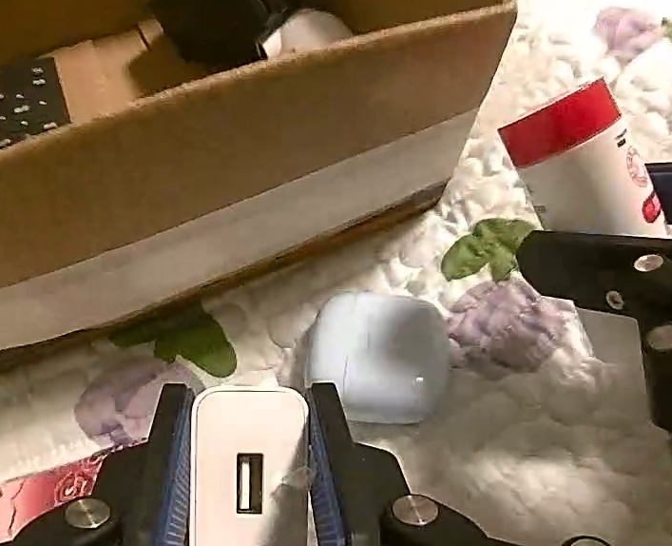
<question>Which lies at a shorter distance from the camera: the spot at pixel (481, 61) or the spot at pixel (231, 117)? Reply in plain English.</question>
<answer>Depth-wise, of the spot at pixel (481, 61) and the spot at pixel (231, 117), the nearer is the spot at pixel (231, 117).</answer>
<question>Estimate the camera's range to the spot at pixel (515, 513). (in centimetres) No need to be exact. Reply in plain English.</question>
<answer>Relative to the camera, the spot at pixel (515, 513) sits at a depth of 17 cm.</answer>
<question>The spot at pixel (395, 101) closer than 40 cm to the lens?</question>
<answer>Yes.</answer>
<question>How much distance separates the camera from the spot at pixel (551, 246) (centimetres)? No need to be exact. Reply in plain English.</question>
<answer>The distance between the lens and the spot at pixel (551, 246) is 15 cm.</answer>
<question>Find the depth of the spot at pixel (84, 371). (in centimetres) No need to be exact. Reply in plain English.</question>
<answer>Looking through the camera, the spot at pixel (84, 371) is about 20 cm away.</answer>
